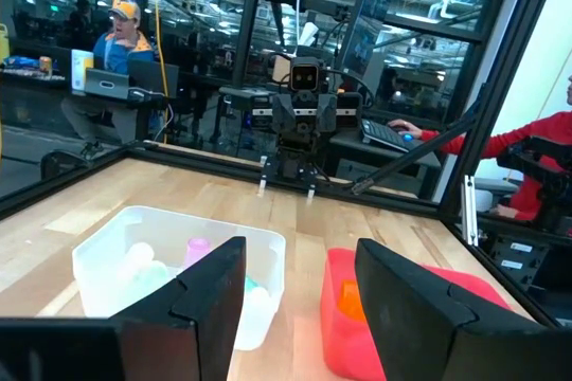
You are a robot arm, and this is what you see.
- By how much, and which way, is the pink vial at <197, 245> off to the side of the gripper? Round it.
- From here, 10 centimeters to the left.
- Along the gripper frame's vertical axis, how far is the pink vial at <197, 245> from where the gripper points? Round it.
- You'd move 14 centimeters down.
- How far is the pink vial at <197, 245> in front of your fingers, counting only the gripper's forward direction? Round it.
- The pink vial at <197, 245> is 26 centimeters ahead.
